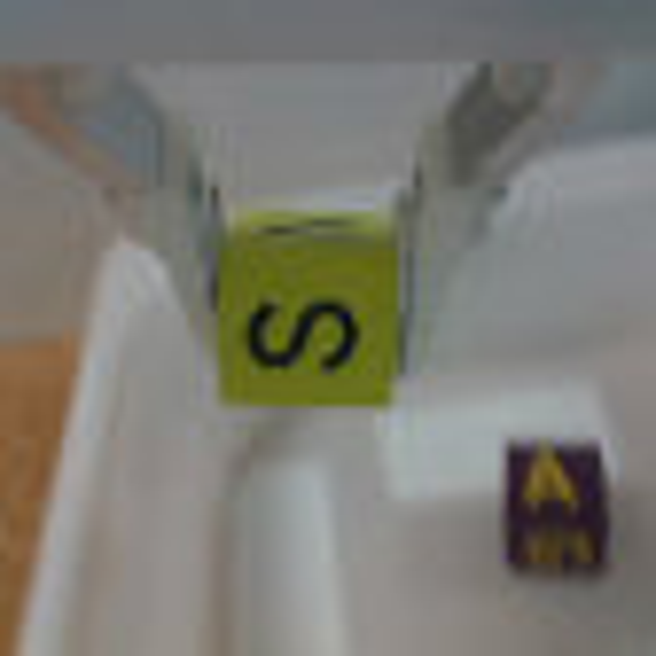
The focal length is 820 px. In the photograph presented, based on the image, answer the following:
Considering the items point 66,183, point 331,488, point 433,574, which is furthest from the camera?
point 66,183

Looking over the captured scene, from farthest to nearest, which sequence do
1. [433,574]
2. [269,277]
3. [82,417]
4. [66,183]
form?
[66,183] > [433,574] > [82,417] > [269,277]

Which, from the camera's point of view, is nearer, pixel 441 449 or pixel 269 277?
pixel 269 277

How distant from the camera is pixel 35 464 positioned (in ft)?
1.25

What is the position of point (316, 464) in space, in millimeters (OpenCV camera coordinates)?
(-8, 58, 351)

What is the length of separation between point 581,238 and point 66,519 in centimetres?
22.3

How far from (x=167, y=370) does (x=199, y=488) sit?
57mm

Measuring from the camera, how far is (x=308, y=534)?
32.8cm

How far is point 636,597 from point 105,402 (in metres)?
0.20

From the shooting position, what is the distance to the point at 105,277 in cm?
31.6

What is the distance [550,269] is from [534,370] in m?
0.05

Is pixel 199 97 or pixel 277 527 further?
pixel 199 97

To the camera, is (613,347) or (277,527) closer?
(277,527)

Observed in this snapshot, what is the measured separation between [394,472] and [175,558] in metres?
0.10

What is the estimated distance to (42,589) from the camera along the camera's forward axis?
0.721ft

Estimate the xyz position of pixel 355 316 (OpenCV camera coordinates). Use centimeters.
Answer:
(0.4, -0.3, 17.3)

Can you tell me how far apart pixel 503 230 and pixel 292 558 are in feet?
0.51

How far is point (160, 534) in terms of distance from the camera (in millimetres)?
285

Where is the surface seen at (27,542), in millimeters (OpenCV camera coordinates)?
(-130, 90, 350)

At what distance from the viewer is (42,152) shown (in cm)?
37.9

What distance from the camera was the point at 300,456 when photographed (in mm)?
356

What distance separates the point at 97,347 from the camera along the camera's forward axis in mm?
289

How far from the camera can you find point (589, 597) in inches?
11.52
